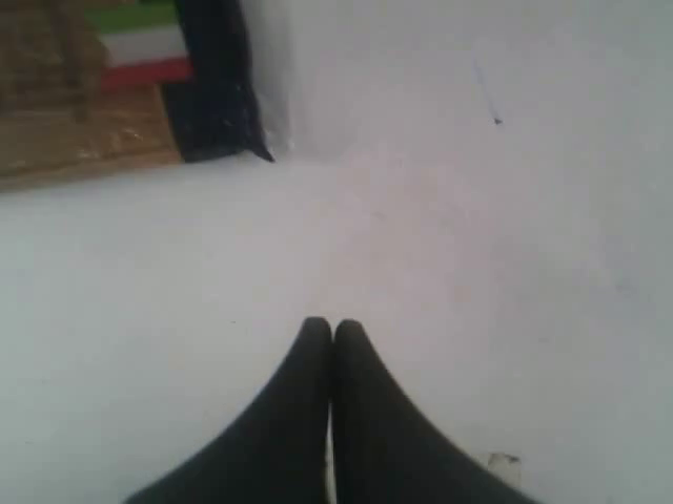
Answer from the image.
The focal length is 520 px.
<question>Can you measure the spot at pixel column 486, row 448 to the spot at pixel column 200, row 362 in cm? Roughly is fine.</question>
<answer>14 cm</answer>
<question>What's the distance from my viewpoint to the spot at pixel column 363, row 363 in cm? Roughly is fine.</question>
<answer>10 cm</answer>
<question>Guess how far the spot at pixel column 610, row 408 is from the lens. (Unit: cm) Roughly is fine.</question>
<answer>25 cm</answer>
